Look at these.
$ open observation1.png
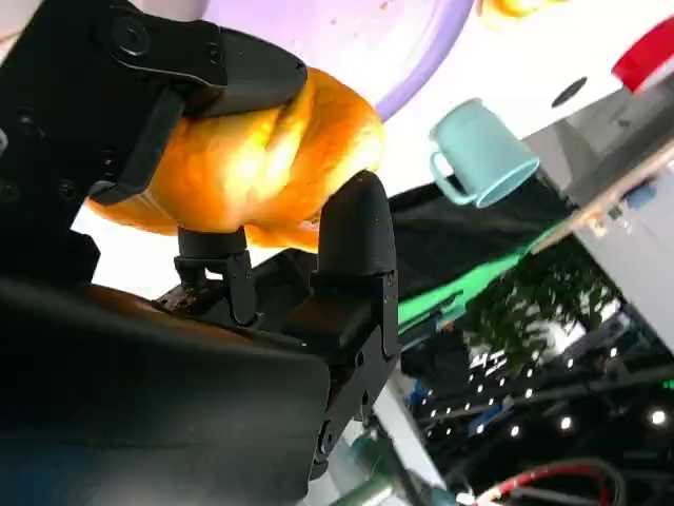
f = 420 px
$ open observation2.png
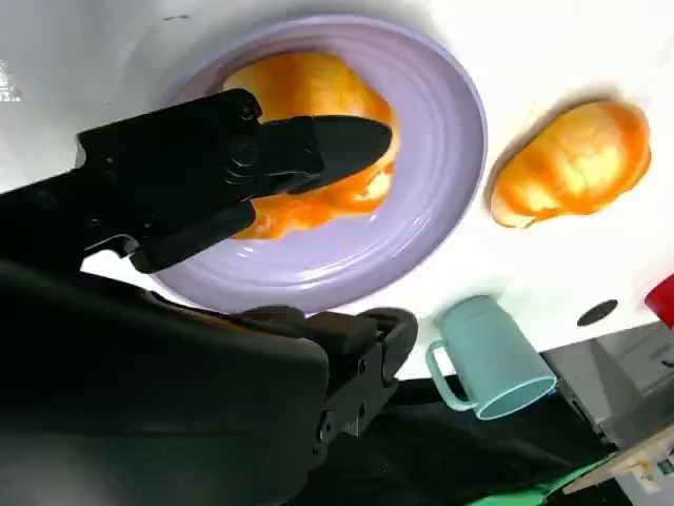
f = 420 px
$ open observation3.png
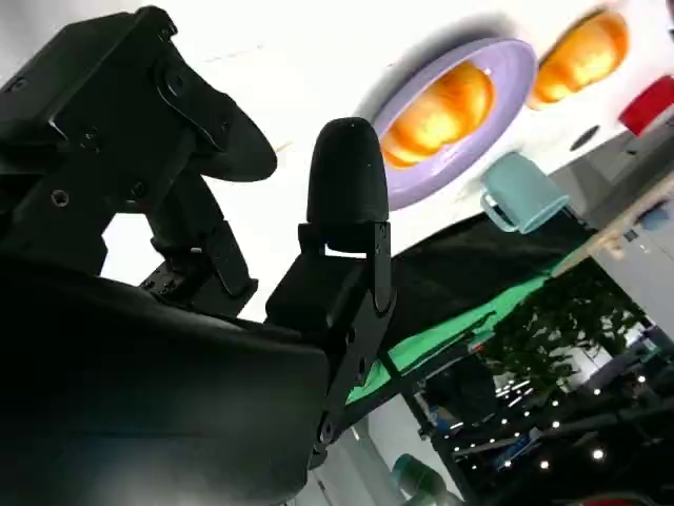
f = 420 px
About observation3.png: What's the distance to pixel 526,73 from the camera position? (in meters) It's roughly 0.37 m from the lens.
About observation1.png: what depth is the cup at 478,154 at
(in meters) 0.42 m.
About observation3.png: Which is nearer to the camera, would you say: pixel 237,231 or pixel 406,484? Pixel 237,231, it seems.
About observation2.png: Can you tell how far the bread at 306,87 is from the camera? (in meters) Close to 0.16 m.
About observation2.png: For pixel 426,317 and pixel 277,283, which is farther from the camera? Probably pixel 426,317.
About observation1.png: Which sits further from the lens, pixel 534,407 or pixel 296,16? It's pixel 534,407.
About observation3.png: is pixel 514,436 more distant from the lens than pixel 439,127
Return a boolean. true
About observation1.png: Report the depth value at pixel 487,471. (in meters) Roughly 5.25 m from the viewpoint.
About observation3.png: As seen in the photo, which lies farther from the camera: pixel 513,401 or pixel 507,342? Pixel 513,401, I'd say.
